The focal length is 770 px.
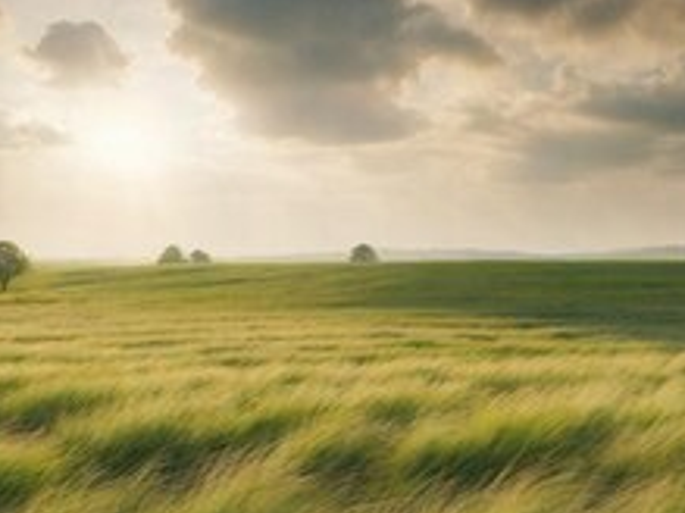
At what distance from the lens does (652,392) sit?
7891mm

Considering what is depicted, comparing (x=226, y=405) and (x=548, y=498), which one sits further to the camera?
(x=226, y=405)

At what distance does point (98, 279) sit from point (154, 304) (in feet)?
96.4

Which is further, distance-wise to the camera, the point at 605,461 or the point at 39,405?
the point at 39,405

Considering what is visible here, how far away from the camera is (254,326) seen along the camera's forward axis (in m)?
26.6

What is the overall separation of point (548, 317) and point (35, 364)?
28.2 metres

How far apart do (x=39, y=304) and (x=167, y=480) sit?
4687cm

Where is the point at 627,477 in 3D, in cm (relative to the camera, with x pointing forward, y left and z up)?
(476, -141, -120)

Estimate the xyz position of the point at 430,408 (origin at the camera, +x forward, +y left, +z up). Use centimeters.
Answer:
(653, -60, -121)

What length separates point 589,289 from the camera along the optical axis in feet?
201

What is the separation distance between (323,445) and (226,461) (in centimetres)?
64

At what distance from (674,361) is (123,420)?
9546 millimetres

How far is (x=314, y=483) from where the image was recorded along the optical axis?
3.96m

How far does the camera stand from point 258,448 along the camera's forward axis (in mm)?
4444

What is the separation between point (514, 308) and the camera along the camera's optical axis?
43.2 metres

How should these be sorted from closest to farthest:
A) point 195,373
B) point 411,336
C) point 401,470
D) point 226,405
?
1. point 401,470
2. point 226,405
3. point 195,373
4. point 411,336

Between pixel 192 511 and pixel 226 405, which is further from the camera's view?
pixel 226 405

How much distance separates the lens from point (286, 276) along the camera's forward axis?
7117cm

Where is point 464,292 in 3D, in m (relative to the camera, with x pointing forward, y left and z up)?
(59.32, -7.54, -2.68)

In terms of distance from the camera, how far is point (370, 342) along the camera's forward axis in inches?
788

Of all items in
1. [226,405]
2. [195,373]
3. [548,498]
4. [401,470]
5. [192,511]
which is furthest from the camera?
[195,373]

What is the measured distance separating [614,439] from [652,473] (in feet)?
2.01

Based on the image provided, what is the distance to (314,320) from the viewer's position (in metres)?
31.4
